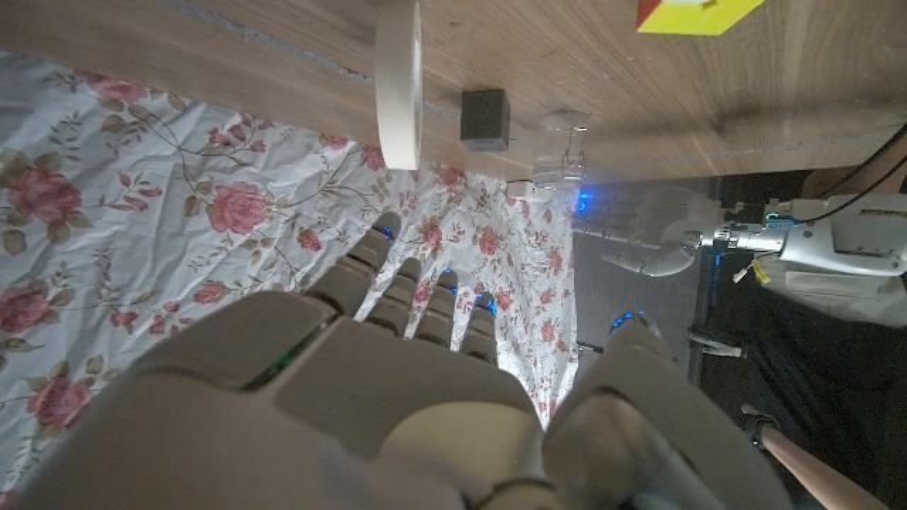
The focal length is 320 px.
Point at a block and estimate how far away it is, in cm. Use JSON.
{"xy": [485, 116], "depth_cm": 38.1}
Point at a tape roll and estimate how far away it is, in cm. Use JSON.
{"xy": [398, 85], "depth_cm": 20.7}
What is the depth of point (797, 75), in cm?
31.4
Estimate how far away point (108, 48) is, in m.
0.328
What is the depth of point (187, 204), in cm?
46.6
